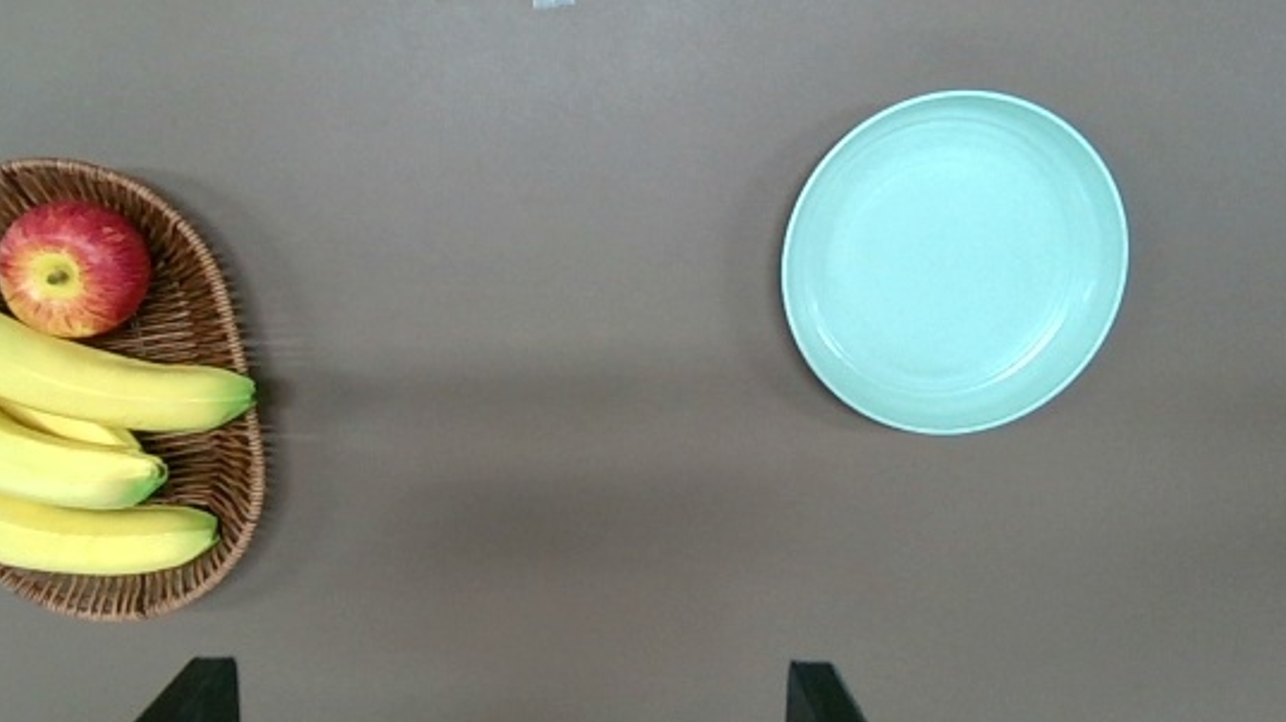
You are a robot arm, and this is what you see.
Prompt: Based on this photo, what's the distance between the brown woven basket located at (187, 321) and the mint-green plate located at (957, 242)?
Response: approx. 45.1 cm

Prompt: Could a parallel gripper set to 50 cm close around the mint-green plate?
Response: yes

